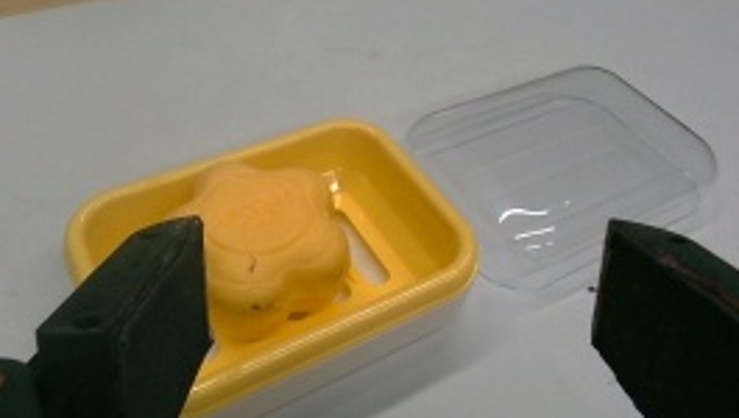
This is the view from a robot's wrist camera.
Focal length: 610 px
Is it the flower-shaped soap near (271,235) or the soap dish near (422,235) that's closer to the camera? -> the flower-shaped soap
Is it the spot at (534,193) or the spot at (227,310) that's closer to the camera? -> the spot at (227,310)
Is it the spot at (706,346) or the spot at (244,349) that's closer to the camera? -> the spot at (706,346)
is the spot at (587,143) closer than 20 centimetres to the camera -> no
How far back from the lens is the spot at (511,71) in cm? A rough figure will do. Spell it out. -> thirty-five centimetres
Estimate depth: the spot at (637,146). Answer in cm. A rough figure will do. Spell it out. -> thirty-two centimetres
